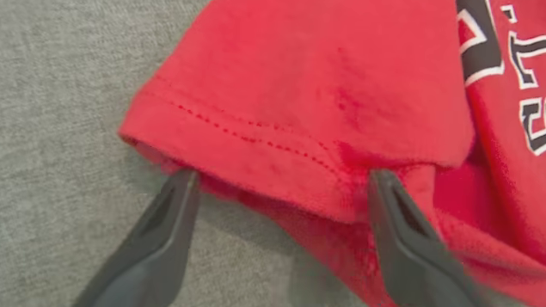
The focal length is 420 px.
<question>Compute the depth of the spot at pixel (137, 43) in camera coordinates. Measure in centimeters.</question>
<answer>12.8 centimeters.</answer>
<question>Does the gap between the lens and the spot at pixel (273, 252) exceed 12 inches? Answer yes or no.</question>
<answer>No.</answer>
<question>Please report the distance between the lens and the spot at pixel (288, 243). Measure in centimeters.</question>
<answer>12.9 centimeters.</answer>
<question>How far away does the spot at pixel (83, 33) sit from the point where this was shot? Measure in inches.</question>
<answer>4.8 inches.</answer>
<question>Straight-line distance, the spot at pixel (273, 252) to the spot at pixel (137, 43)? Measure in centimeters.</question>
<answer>7.6 centimeters.</answer>
